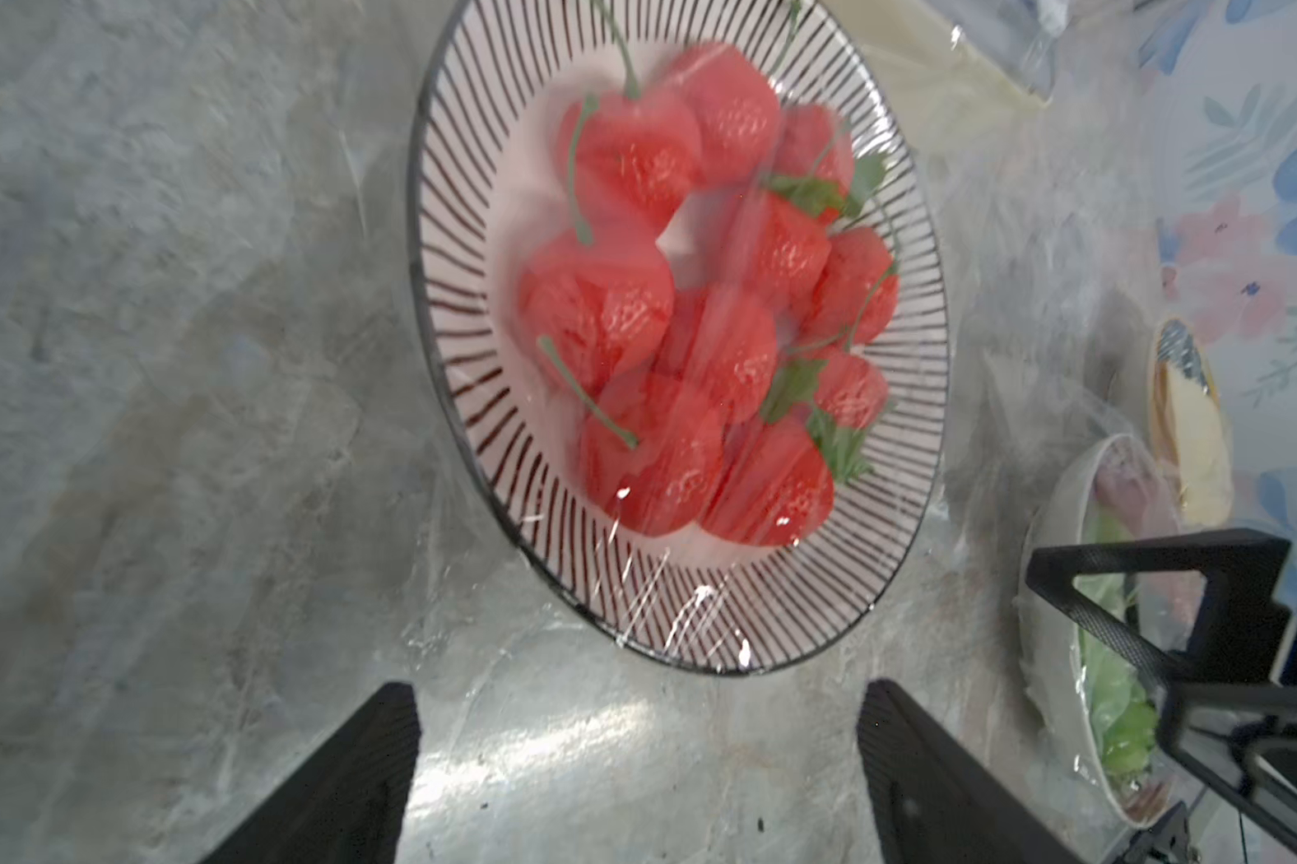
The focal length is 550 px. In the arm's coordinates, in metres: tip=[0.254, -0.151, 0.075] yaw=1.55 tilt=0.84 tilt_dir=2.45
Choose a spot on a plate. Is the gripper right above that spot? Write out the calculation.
Plate: at (706, 603)
Where the gripper would land: (512, 625)
Offset right in the image ≈ 0.044 m
Offset up in the image ≈ 0.004 m
Image right, in the arm's axes = (cos(yaw), sin(yaw)) = (cos(1.55), sin(1.55)) = (0.021, 1.000)
Image up, in the arm's axes = (-sin(yaw), cos(yaw)) = (-1.000, 0.021)
Move = offset right × image right + offset up × image up = 0.044 × (0.021, 1.000) + 0.004 × (-1.000, 0.021) = (-0.003, 0.044) m
Goal = tip + move = (0.254, -0.151) + (-0.003, 0.044) = (0.251, -0.107) m
Distance to move = √((-0.003)² + 0.044²) = 0.044 m
Lined up (within 0.02 m)? 0.044 ≥ 0.02, so no
